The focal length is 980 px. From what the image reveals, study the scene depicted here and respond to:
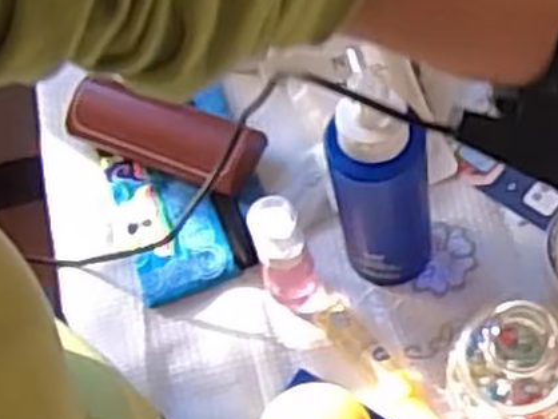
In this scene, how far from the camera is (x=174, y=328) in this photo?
0.743 metres

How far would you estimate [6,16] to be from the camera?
1.019 ft

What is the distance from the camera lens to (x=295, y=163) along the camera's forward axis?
780mm

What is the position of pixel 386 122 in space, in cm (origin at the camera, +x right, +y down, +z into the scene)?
(6.5, -5.2, 59.0)

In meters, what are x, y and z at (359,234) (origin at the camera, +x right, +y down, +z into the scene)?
(0.057, 0.017, 0.685)

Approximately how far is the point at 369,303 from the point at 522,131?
31.0 centimetres

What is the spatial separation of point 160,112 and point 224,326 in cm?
18.1

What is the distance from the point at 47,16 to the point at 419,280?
474mm

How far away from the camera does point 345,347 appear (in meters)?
0.712

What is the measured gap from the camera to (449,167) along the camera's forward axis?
0.770m

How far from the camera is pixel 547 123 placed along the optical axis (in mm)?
437

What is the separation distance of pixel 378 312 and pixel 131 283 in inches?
7.53

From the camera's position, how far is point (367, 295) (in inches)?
28.91

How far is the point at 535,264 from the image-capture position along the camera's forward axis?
729mm

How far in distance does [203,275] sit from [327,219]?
0.106 m

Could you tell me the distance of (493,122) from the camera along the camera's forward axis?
441mm

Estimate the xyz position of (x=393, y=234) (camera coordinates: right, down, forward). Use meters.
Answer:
(0.080, 0.017, 0.682)

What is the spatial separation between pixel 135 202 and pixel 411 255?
226mm
